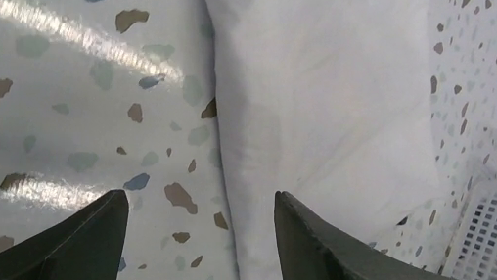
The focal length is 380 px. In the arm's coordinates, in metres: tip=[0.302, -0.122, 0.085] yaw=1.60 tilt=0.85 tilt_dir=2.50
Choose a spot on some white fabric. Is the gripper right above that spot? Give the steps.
White fabric: at (322, 69)
Spot straight below the gripper: (124, 156)
Offset right in the picture ≈ 0.141 m
Offset up in the picture ≈ 0.045 m
Picture right, in the arm's axes = (cos(yaw), sin(yaw)) = (cos(1.60), sin(1.60)) = (-0.029, 1.000)
Picture up, in the arm's axes = (-sin(yaw), cos(yaw)) = (-1.000, -0.029)
Move = offset right × picture right + offset up × picture up = 0.141 × (-0.029, 1.000) + 0.045 × (-1.000, -0.029) = (-0.049, 0.140) m
Goal = tip + move = (0.302, -0.122) + (-0.049, 0.140) = (0.253, 0.018) m
Distance to move = √((-0.049)² + 0.140²) = 0.148 m
Lined up (within 0.02 m)? 0.148 ≥ 0.02, so no
